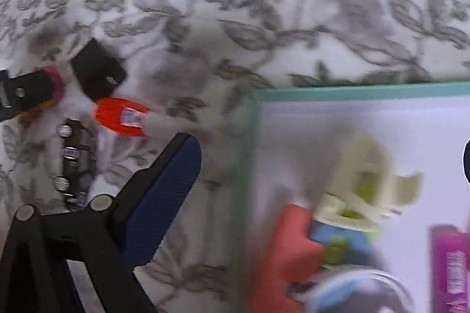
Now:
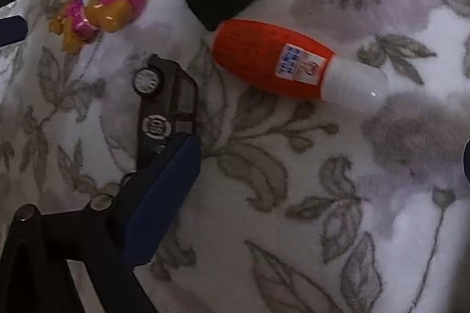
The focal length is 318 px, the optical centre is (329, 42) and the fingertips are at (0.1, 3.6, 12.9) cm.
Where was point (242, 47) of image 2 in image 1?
[107, 112]
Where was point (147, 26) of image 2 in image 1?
[66, 105]
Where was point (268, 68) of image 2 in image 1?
[118, 121]
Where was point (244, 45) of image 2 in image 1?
[107, 111]
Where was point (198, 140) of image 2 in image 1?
[94, 165]
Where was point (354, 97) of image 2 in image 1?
[162, 134]
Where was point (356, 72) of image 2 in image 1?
[163, 120]
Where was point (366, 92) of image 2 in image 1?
[168, 131]
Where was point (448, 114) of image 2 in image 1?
[212, 138]
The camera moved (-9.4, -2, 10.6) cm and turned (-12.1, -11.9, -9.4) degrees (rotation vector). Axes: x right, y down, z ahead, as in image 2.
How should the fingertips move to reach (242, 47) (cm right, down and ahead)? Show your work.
Match in image 1: (107, 112)
Lens distortion: too large to triangulate
Depth ≈ 12.9 cm
Right of the camera = (x - centre x) · depth / focal length = (242 - 329) · 12.9 / 318 = -3.5 cm
Down from the camera = (y - centre y) · depth / focal length = (47 - 42) · 12.9 / 318 = 0.2 cm
Offset = (right, down, depth) - fingertips = (-3.5, 0.2, 12.9) - (0.1, 3.6, 12.9) = (-3.6, -3.4, 0.0) cm
Is that point where the fingertips would close? no
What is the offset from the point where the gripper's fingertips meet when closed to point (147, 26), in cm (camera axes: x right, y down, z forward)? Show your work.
Match in image 1: (66, 105)
Lens distortion: too large to triangulate
Depth ≈ 16.5 cm
Right of the camera ≈ -10.8 cm
Down from the camera ≈ -1.0 cm
Offset = (right, down, depth) - fingertips = (-10.8, -1.0, 16.5) - (0.1, 3.6, 12.9) = (-10.9, -4.6, 3.6) cm
Is that point where the fingertips would close? no
